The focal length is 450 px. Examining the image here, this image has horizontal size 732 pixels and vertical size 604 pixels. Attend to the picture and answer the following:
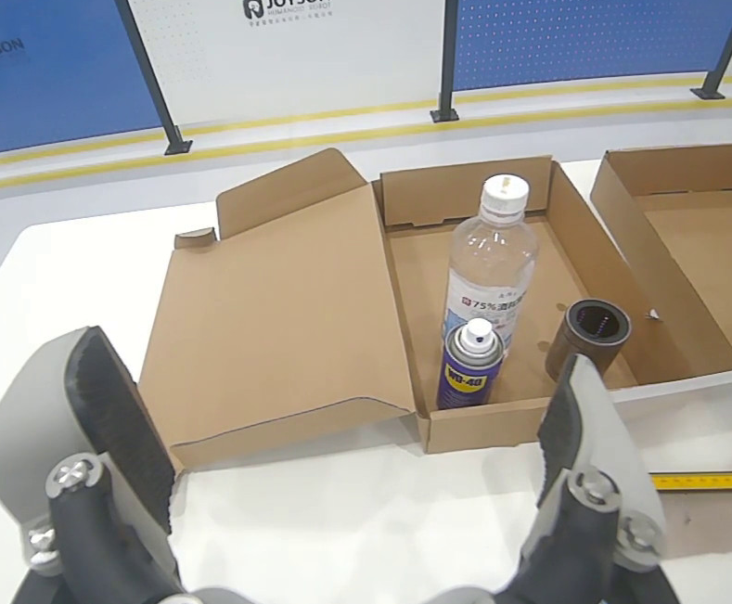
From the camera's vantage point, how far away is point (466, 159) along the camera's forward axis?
2.18m

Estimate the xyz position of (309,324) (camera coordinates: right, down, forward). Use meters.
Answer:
(-0.053, 0.021, 0.417)

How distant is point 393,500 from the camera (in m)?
0.35

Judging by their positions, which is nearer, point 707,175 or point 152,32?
point 707,175

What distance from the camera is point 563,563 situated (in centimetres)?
6.9

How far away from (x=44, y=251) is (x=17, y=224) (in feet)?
6.40

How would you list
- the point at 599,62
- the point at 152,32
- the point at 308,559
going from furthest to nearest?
the point at 599,62
the point at 152,32
the point at 308,559

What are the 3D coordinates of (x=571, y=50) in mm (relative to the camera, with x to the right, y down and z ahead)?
(1057, -1293, 2376)

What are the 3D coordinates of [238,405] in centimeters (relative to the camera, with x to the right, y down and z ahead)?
(-11.2, 9.1, 38.1)

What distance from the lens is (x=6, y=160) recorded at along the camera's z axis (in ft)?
8.18

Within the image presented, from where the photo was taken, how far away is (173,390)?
16.30 inches

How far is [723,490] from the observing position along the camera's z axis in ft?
1.11

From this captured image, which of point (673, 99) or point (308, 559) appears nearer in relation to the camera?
point (308, 559)

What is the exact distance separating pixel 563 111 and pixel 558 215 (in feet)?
7.39

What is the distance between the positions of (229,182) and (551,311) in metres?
1.98

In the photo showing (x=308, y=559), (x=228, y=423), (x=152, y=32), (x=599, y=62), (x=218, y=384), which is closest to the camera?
(x=308, y=559)

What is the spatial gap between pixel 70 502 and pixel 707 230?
2.185 ft

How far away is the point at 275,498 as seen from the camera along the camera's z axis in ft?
1.16

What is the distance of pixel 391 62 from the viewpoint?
2.34m

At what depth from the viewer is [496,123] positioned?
7.837 feet

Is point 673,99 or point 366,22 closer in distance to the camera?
point 366,22

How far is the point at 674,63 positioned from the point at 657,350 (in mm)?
2837

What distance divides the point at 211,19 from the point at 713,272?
2343 millimetres
